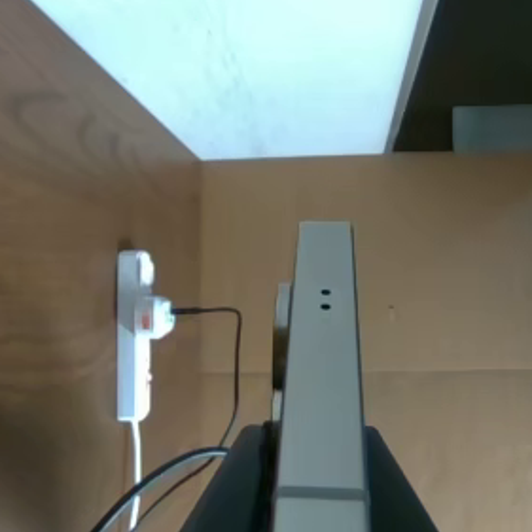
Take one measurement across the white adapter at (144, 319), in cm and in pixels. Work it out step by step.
Physical size ≈ 20.7 cm
Endpoints: (143, 252), (146, 415)
Size in the image = √((146 - 143)² + (415 - 252)²) = 163 px
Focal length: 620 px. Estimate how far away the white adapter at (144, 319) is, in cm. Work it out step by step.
Depth = focal length · physical size / size in the image = 620 · 20.7 / 163 = 78.7 cm
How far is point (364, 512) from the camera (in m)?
0.068
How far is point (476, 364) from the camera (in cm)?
113.2
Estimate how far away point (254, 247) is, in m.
1.188
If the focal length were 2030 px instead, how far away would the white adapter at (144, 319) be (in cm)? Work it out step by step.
Depth = focal length · physical size / size in the image = 2030 · 20.7 / 163 = 257.8 cm
